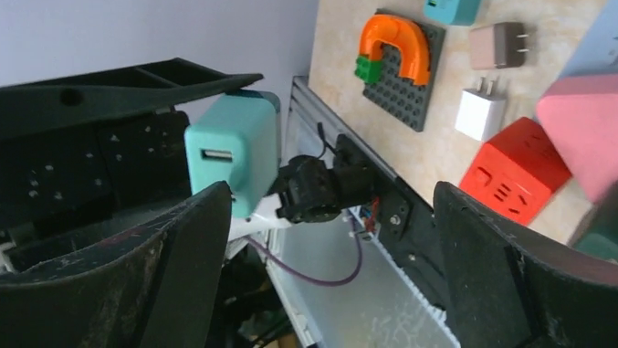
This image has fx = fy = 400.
Does the red cube socket at column 517, row 174 sit right of your fingertips?
A. No
B. Yes
B. Yes
Will the fingertips stop short of the red cube socket at column 517, row 174 if the gripper is pushed forward 10 centimeters?
A. No
B. Yes
A. No
